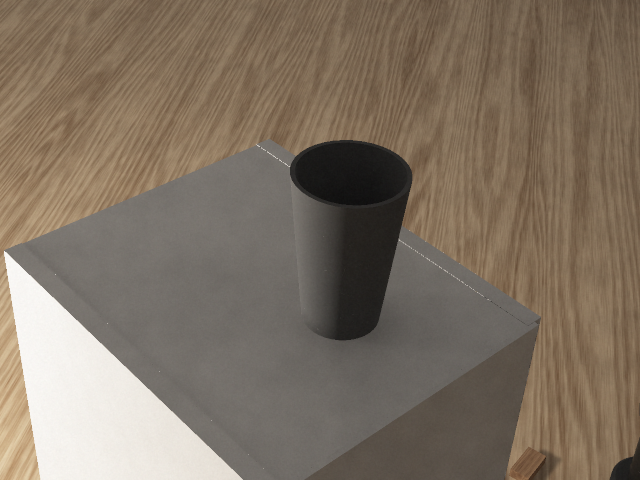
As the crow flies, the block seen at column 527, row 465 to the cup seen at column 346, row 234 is 0.81 m.
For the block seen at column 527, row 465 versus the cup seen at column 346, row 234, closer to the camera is the cup.
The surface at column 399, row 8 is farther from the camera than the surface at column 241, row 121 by 0.42 m.
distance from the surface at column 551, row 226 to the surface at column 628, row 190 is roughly 0.19 m
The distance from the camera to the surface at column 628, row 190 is 1.88 m.
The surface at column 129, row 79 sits 2.10 m from the camera.
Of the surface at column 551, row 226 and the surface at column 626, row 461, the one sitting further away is the surface at column 551, row 226.
